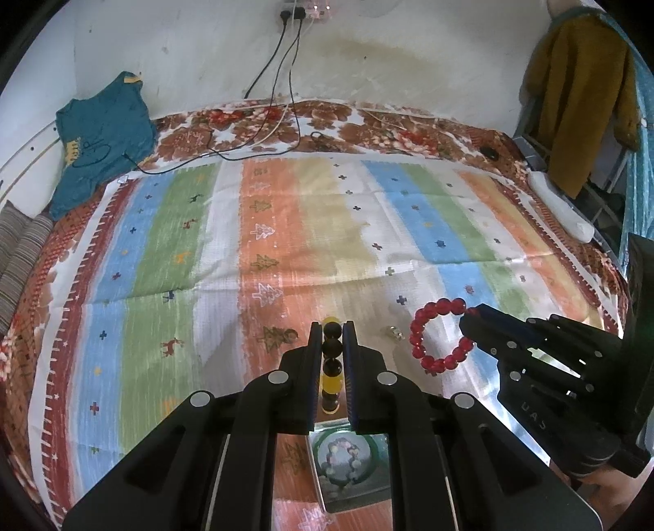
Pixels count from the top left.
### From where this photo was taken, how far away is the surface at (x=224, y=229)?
Its depth is about 41.2 cm.

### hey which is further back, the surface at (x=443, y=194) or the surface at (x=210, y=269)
The surface at (x=443, y=194), by depth.

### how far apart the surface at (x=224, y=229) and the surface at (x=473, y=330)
Somewhere around 40.3 cm.

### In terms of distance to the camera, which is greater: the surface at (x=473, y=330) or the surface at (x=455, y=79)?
The surface at (x=455, y=79), by depth.

